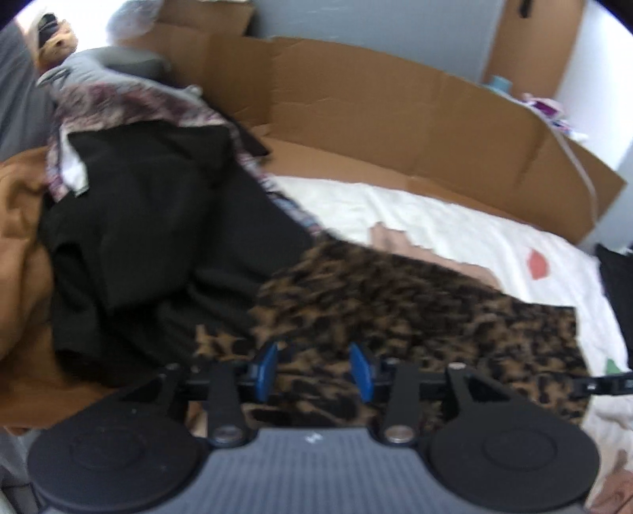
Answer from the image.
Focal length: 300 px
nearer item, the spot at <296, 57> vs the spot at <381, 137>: spot at <296, 57>
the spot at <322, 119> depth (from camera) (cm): 47.1
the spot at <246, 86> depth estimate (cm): 43.6
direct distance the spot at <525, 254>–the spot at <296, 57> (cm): 52.1
